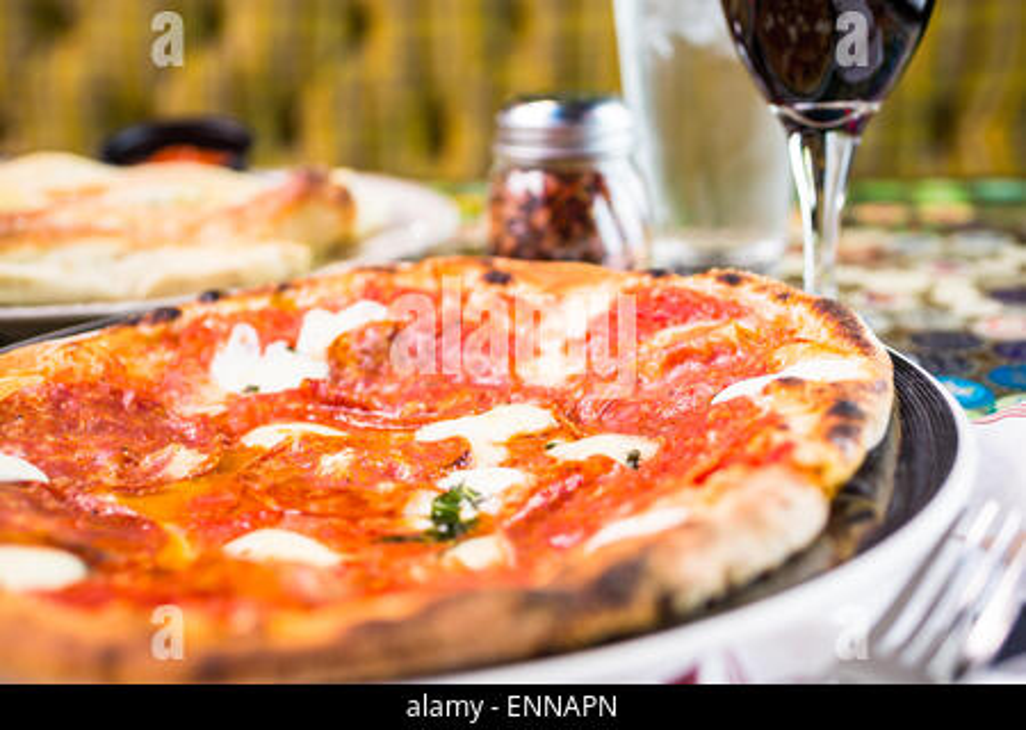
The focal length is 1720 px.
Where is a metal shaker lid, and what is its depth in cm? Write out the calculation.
Pixel: (564, 126)
Edges: (498, 128), (632, 126)
Size in pixels = √((632 − 498)² + (128 − 126)²) = 134 px
Real size ≈ 6.5 cm
Distance from the camera = focal length × real size / size in pixels = 1720 × 6.5 / 134 = 83.4 cm
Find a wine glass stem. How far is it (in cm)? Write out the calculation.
Pixel: (821, 199)
Edges: (821, 131), (821, 295)
Size in pixels = 295 − 131 = 164 px
Real size ≈ 7.0 cm
Distance from the camera = focal length × real size / size in pixels = 1720 × 7.0 / 164 = 73.4 cm
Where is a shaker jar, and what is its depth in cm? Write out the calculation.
Pixel: (566, 183)
Edges: (534, 96), (598, 263)
Size in pixels = √((598 − 534)² + (263 − 96)²) = 179 px
Real size ≈ 8.6 cm
Distance from the camera = focal length × real size / size in pixels = 1720 × 8.6 / 179 = 82.6 cm
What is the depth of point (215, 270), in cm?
82.8
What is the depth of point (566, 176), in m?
0.832
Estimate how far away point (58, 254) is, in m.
0.863
